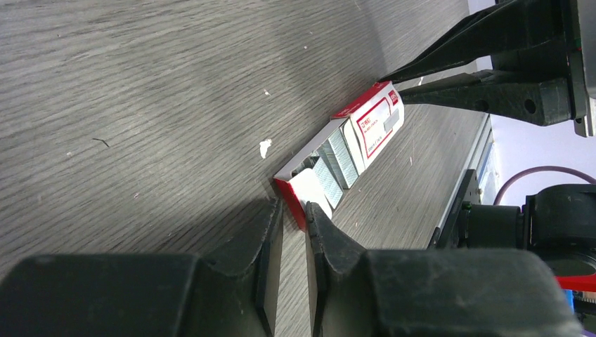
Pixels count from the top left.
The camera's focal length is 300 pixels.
### Measure how much further back the spot at pixel 332,101 is relative to the spot at pixel 54,19. A rough figure will do. Don't use digits.
Four inches.

### If you measured straight from the spot at pixel 535,138 to the spot at pixel 270,119 with a ruler, what would you get? A rough figure will do. Don't use digits.
Twenty-four inches.

### what is distance of the spot at pixel 279,253 to the camera
A rough figure will do. Don't use digits.
Five inches.

### In this image, which is closer: the spot at pixel 374,144 or the spot at pixel 535,138?
The spot at pixel 374,144.

### Report the depth value at the spot at pixel 270,119. A rough figure will do. Don't use digits.
Six inches.

### please estimate depth for the spot at pixel 507,43
A rough figure will do. Don't use digits.
Six inches.

